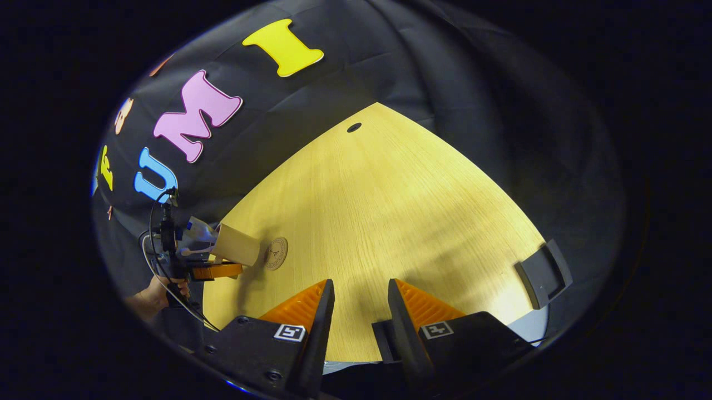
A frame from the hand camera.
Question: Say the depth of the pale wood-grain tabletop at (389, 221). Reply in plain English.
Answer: I'd say 269 millimetres.

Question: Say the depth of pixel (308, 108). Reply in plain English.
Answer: I'd say 576 millimetres.

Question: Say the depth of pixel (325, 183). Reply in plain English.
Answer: I'd say 437 millimetres.

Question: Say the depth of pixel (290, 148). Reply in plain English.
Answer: I'd say 692 millimetres.

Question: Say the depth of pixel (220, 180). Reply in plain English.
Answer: I'd say 646 millimetres.

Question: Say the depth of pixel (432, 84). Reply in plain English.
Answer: I'd say 441 millimetres.

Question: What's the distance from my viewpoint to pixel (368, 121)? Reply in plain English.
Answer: That's 538 millimetres.

